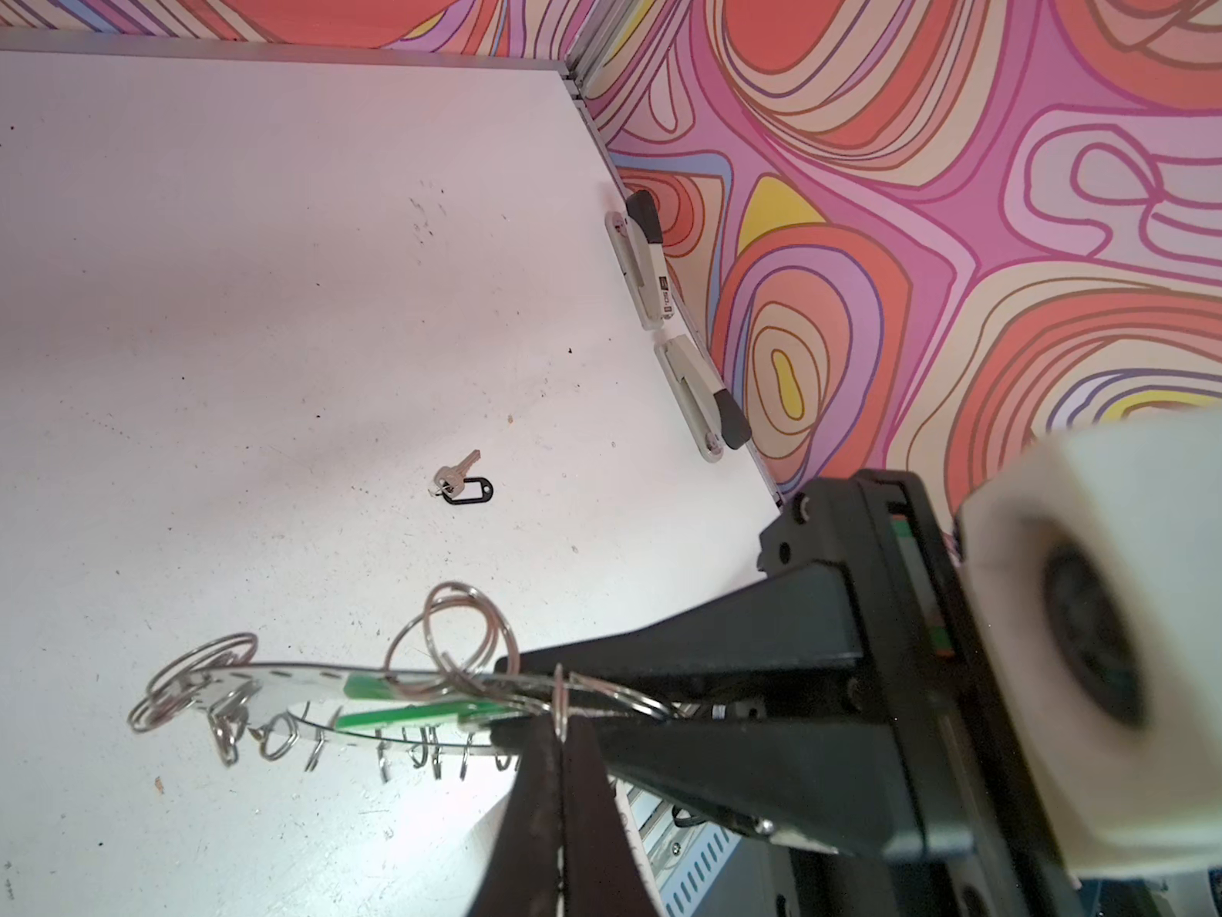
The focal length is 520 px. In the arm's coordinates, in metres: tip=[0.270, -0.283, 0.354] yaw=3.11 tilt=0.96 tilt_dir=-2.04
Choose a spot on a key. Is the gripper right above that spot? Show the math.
Key: pixel (448, 483)
Going straight down, the gripper lands at: (502, 741)
Gap right in the picture ~ 0.094 m (measured parallel to the ground, though from here the point appears left of the landing spot)
Gap up in the picture ~ 0.160 m
Picture right, in the arm's axes = (cos(yaw), sin(yaw)) = (cos(3.11), sin(3.11)) = (-1.000, 0.032)
Picture up, in the arm's axes = (-sin(yaw), cos(yaw)) = (-0.032, -1.000)
Move = gap right * picture right + gap up * picture up = 0.094 * (-1.000, 0.032) + 0.160 * (-0.032, -1.000) = (-0.099, -0.157) m
Target = tip + move = (0.270, -0.283) + (-0.099, -0.157) = (0.171, -0.440) m
Length of the move = sqrt((-0.099)**2 + (-0.157)**2) = 0.186 m
Lined up (within 0.02 m)? 0.186 >= 0.02, so no
